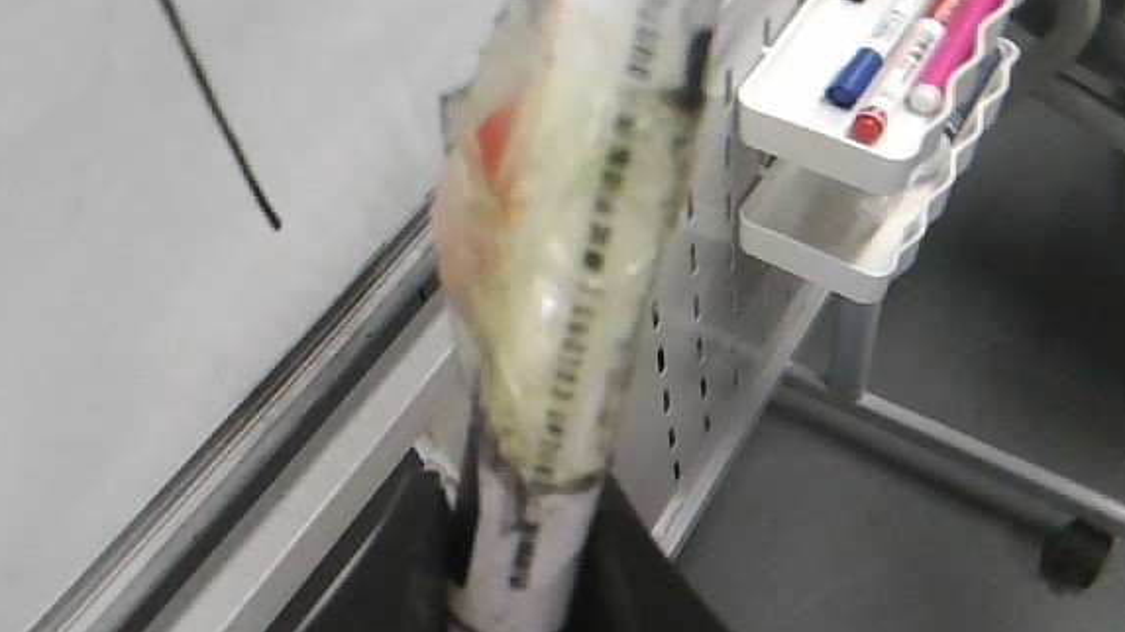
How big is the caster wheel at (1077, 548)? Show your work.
True size ~ 7.5 cm
Edge pixels: (1056, 591), (1090, 524)
Apparent size = sqrt((1090 - 1056)**2 + (591 - 524)**2) = 75 px
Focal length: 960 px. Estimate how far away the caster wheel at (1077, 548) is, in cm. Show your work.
Distance from the camera = focal length * true size / apparent size = 960 * 7.5 / 75 = 96.0 cm
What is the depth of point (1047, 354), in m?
1.14
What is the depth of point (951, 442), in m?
1.01
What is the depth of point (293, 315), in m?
0.24
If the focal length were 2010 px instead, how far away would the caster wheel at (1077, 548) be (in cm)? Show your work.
Distance from the camera = focal length * true size / apparent size = 2010 * 7.5 / 75 = 201.0 cm
